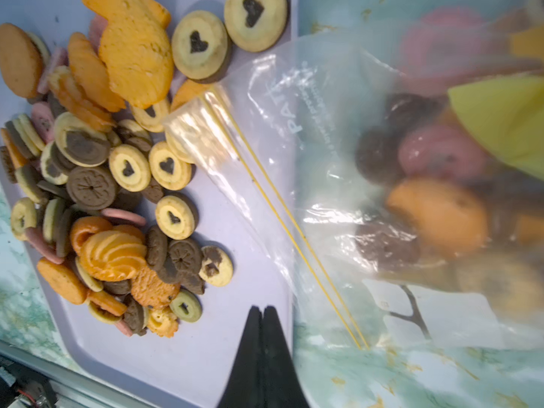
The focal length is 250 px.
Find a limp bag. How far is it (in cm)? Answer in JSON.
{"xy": [399, 147], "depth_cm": 10.9}
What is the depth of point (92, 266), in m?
0.164
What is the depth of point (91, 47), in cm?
13.0
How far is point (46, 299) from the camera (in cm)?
26.3
